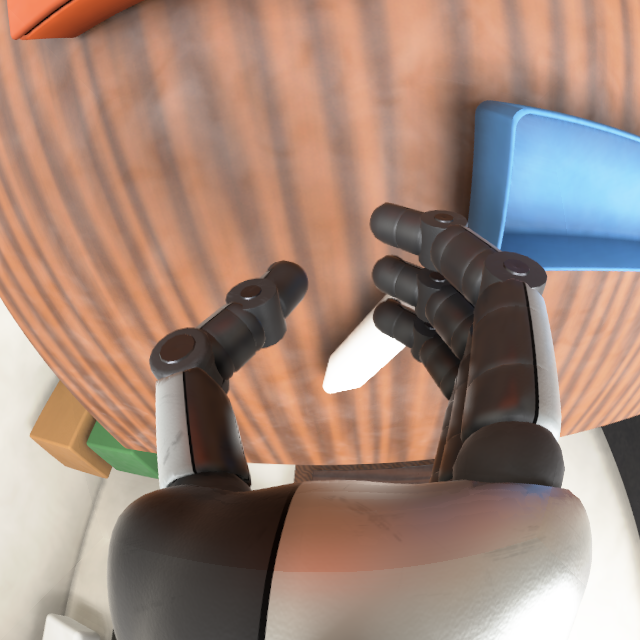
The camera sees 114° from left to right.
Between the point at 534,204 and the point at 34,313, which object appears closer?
the point at 534,204

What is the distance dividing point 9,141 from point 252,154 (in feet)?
0.721

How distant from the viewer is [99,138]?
157 millimetres

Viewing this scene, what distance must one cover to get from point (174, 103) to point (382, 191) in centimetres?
13.9

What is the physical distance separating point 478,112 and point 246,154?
5.38 inches

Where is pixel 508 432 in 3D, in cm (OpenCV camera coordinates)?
(2.8, 1.6, 3.9)

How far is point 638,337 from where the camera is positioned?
9.79 inches

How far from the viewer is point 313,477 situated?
1.500 meters

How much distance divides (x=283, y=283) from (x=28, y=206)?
0.855 feet

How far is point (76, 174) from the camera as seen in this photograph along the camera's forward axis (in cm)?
17.2

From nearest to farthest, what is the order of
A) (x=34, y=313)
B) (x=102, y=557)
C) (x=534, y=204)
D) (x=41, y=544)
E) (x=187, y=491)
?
(x=187, y=491)
(x=534, y=204)
(x=34, y=313)
(x=41, y=544)
(x=102, y=557)

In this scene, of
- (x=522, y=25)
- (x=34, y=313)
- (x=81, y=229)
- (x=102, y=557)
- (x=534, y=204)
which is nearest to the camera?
(x=522, y=25)

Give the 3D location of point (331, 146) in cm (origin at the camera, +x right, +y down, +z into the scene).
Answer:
(0.7, -10.0, 16.7)

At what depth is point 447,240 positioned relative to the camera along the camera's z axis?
0.088 meters

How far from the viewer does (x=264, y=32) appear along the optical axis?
4.80 inches

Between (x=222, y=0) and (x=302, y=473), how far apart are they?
5.761ft

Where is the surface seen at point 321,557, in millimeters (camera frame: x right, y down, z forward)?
(0, 24, 26)

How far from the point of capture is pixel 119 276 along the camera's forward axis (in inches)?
9.15

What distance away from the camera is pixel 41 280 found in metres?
0.236

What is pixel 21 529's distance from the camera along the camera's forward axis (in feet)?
2.889

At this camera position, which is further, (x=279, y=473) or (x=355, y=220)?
(x=279, y=473)

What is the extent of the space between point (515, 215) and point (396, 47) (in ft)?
0.428
